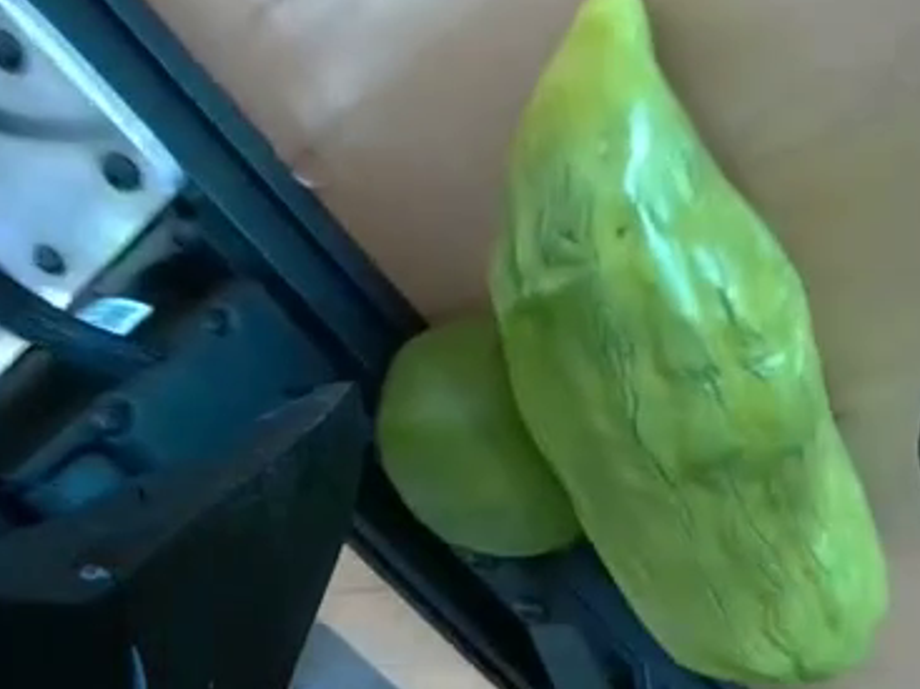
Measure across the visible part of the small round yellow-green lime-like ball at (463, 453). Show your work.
Physical size: about 4.7 cm
Opposite edges: (415, 337), (505, 554)
Apparent size = sqrt((505 - 415)^2 + (554 - 337)^2) = 235 px
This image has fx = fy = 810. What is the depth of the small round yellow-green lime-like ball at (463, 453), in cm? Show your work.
Depth = focal length * physical size / apparent size = 810 * 4.7 / 235 = 16.2 cm
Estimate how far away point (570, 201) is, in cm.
10.6
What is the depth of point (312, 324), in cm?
17.4
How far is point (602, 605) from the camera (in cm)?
21.2
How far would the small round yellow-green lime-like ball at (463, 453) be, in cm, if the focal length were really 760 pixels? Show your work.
Depth = focal length * physical size / apparent size = 760 * 4.7 / 235 = 15.2 cm
